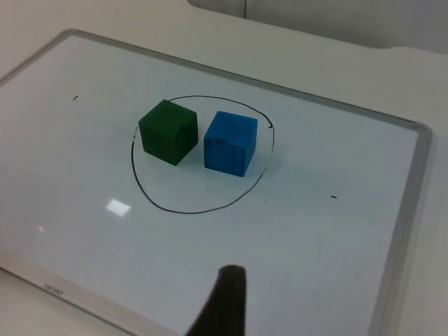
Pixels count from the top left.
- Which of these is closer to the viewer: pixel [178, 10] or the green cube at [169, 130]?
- the green cube at [169, 130]
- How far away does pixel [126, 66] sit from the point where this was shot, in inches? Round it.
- 26 inches
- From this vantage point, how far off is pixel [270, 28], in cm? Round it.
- 74 centimeters
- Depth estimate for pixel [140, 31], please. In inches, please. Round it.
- 29 inches
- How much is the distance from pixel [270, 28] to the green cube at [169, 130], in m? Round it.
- 0.36 meters
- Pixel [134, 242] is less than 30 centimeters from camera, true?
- no
